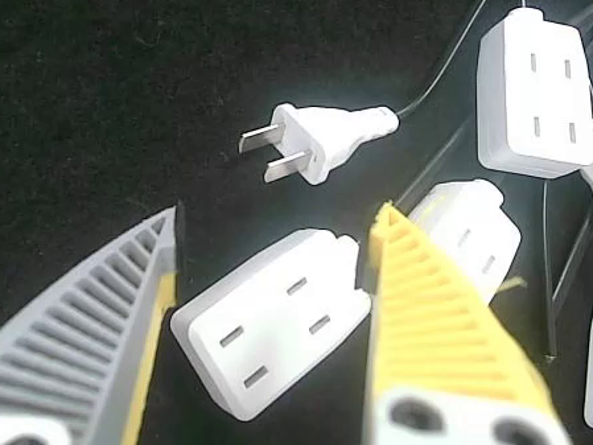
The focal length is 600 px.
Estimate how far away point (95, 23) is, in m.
0.158
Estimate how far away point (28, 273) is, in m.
0.147
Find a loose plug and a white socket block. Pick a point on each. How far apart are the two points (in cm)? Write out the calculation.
Loose plug: at (316, 134), depth ≈ 15.9 cm
White socket block: at (270, 328), depth ≈ 14.6 cm
Offset in the image plane ≈ 4.9 cm
Depth offset = 15.9 - 14.6 = 1.3 cm
Total distance = sqrt(offset in the image plane^2 + depth offset^2) = sqrt(4.9^2 + 1.3^2) = 5.1 cm
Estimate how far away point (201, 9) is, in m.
0.167
